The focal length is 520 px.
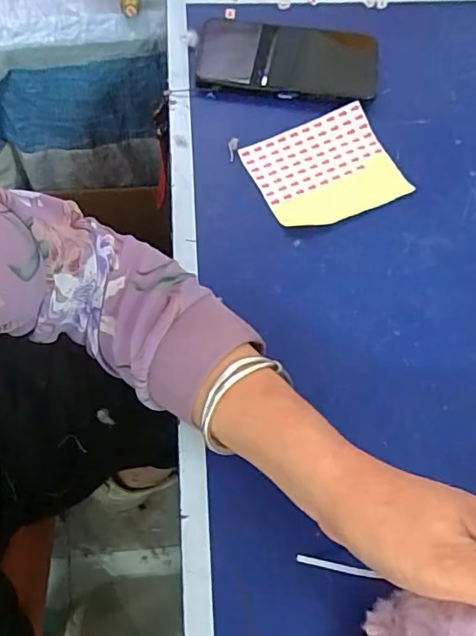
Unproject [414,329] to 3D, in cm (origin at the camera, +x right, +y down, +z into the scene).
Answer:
(13.5, 1.0, 42.7)

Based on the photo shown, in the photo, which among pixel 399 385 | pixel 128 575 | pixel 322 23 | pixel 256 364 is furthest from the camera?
pixel 128 575

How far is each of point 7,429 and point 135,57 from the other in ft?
1.326

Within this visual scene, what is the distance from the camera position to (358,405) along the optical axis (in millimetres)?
403

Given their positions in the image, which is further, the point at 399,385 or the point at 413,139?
the point at 413,139

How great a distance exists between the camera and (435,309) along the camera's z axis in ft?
1.425

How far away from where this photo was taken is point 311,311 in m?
0.423

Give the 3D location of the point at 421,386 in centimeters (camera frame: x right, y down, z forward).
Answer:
(13.6, 5.3, 41.1)

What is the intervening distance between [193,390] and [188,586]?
131mm

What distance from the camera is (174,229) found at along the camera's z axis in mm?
433

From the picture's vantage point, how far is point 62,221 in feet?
1.127

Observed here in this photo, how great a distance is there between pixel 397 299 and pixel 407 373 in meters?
0.060

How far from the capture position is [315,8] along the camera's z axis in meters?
0.544

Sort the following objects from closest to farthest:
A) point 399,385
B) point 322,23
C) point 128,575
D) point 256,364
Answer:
point 256,364 < point 399,385 < point 322,23 < point 128,575

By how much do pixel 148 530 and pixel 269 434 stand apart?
0.626 m

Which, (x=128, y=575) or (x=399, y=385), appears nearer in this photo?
(x=399, y=385)

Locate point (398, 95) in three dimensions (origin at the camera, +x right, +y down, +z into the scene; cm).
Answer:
(14.7, -20.7, 52.0)

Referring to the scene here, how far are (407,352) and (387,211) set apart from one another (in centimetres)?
12.4

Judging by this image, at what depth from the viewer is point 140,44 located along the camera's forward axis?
0.541 m

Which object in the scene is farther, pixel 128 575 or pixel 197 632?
pixel 128 575

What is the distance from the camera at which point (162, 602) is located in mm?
796

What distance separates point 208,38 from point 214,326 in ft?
1.082

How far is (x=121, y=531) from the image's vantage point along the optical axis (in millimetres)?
826
